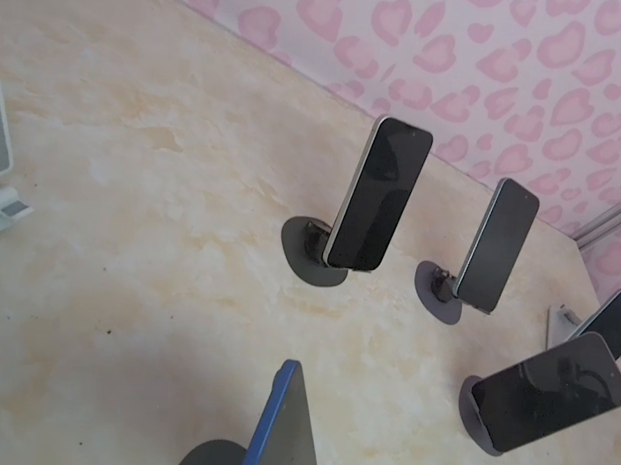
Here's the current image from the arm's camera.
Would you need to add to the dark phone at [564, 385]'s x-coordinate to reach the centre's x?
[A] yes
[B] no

[B]

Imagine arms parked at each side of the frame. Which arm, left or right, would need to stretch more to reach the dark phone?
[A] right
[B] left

[B]

